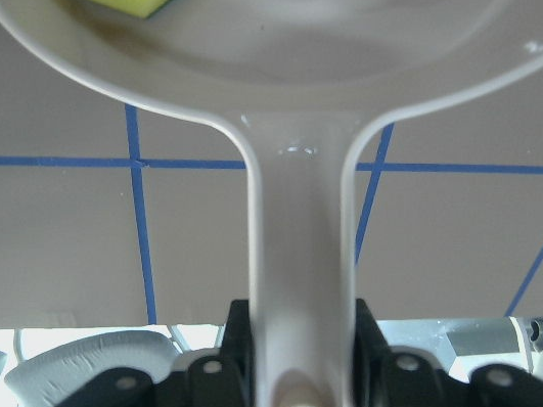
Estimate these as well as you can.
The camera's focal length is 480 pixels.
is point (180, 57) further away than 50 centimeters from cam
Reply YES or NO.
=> NO
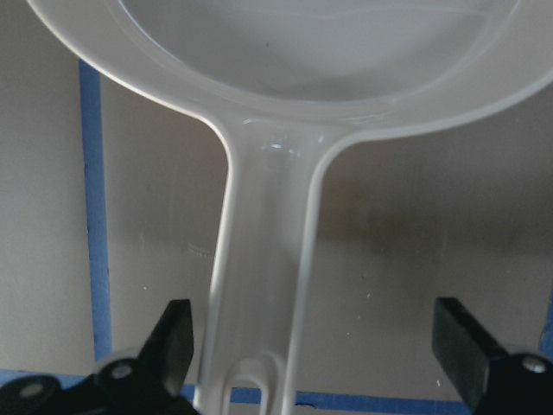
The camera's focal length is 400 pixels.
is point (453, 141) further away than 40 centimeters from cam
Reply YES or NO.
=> NO
